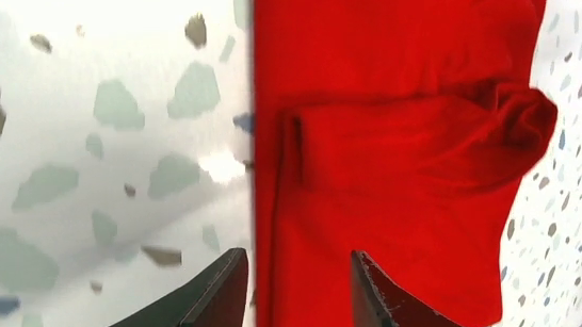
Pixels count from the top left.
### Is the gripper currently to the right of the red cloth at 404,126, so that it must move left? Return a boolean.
False

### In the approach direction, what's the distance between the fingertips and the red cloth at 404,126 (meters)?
Something like 0.077 m.

